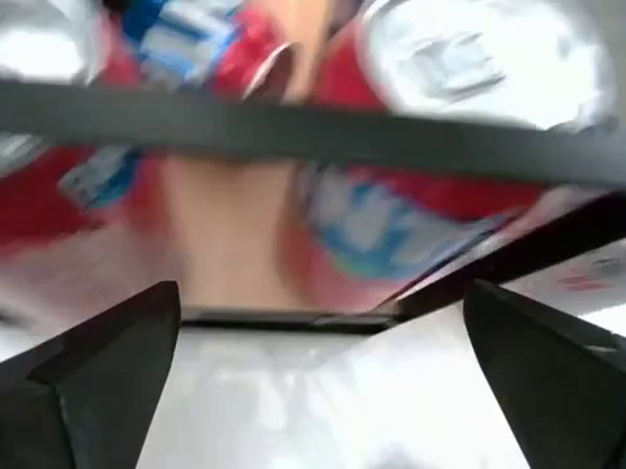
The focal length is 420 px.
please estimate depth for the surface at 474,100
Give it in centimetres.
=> 8.9cm
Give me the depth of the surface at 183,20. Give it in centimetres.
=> 16.1cm
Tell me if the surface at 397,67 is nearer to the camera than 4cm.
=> no
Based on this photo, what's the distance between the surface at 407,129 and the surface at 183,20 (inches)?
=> 5.3in
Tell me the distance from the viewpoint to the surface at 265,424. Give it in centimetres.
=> 21.0cm
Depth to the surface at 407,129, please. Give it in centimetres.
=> 6.5cm
